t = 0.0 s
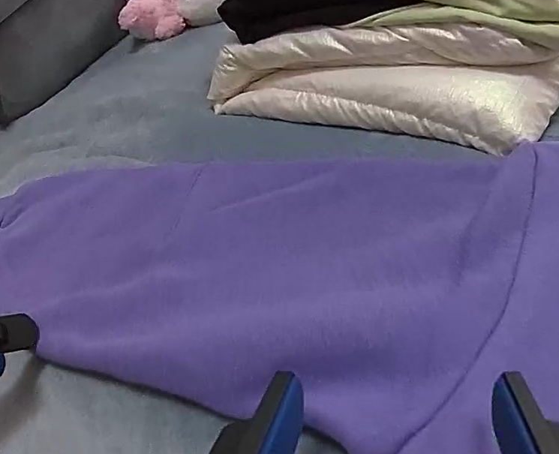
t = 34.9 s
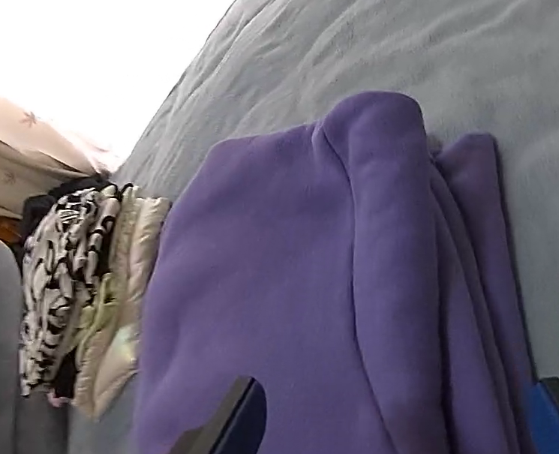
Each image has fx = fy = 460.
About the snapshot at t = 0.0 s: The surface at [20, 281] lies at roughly 27.5 centimeters from the camera.
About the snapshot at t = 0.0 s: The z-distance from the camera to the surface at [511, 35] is 24.4 centimeters.
